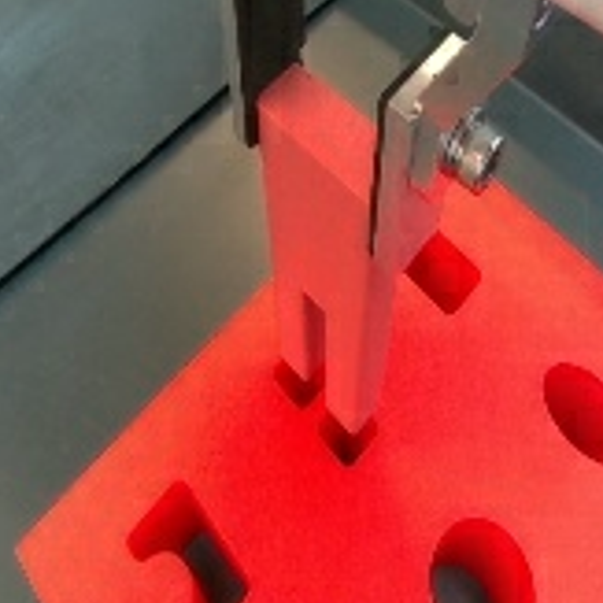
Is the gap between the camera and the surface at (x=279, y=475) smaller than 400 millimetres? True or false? True
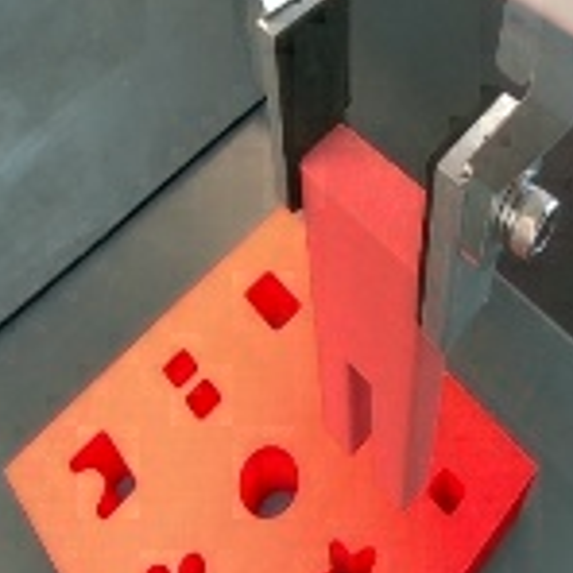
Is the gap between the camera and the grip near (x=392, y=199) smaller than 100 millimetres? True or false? False
